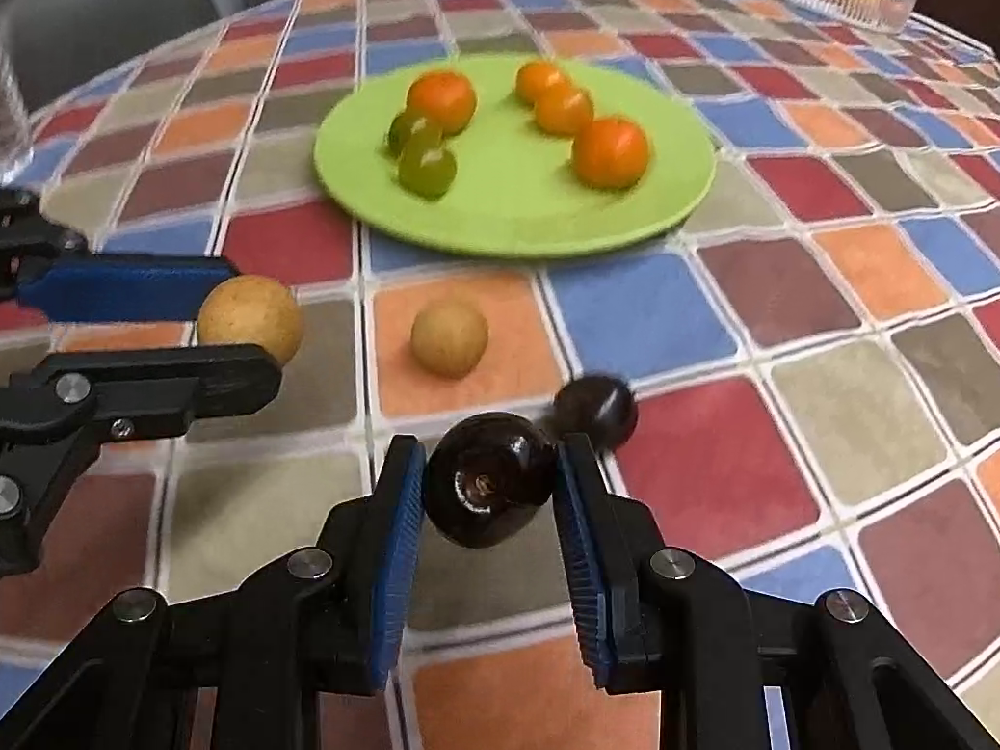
[request] Estimate how far from the lens the green plate is. Roughly is fine. Reply in plain English.
[reply] The camera is 29 cm from the green plate.
[request] Does the glossy dark plum near x=487, y=481 fit in 4.9 cm of space side to side? (Y/N)
[reply] Y
